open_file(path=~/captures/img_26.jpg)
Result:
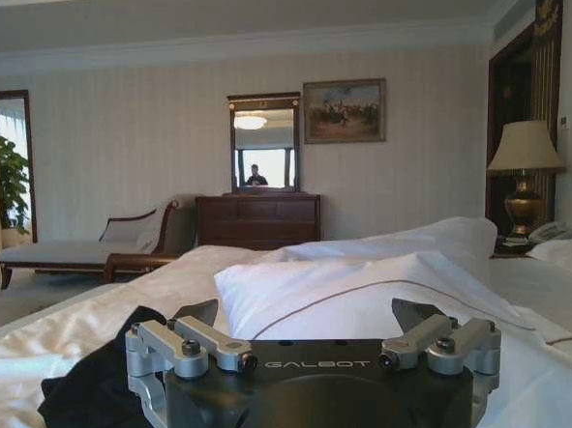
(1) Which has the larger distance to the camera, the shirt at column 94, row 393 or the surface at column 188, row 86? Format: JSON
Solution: {"answer": "surface at column 188, row 86"}
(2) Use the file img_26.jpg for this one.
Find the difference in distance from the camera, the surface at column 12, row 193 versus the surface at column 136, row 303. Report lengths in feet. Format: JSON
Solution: {"answer_ft": 13.0}
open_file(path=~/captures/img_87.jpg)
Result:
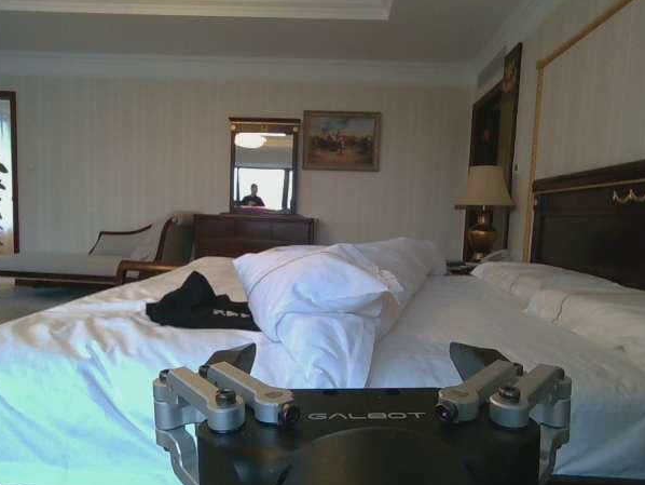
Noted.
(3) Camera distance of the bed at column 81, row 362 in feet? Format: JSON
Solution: {"answer_ft": 3.0}
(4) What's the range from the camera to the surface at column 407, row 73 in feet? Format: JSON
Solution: {"answer_ft": 14.2}
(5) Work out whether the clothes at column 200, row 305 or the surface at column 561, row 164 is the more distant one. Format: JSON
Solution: {"answer": "surface at column 561, row 164"}
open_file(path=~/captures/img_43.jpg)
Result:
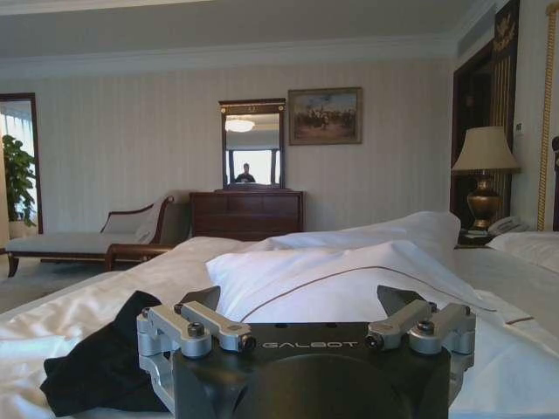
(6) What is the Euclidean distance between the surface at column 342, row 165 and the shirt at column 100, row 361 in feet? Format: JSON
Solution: {"answer_ft": 11.3}
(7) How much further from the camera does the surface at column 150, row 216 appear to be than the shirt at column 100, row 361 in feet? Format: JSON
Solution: {"answer_ft": 10.1}
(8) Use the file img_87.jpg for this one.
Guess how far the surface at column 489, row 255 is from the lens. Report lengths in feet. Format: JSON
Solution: {"answer_ft": 9.5}
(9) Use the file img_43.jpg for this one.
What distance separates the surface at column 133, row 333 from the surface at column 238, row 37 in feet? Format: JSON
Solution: {"answer_ft": 11.8}
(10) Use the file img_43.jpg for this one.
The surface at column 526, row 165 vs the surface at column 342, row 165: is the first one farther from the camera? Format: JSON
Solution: {"answer": false}
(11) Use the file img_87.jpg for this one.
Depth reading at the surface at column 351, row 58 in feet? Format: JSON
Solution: {"answer_ft": 13.9}
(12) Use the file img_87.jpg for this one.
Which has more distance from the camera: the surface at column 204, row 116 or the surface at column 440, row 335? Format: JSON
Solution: {"answer": "surface at column 204, row 116"}
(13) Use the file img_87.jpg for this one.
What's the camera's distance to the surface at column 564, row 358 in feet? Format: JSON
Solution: {"answer_ft": 3.5}
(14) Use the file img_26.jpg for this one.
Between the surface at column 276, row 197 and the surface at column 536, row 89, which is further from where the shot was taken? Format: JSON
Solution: {"answer": "surface at column 276, row 197"}
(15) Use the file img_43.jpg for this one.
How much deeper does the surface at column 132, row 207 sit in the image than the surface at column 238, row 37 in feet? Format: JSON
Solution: {"answer_ft": 1.8}
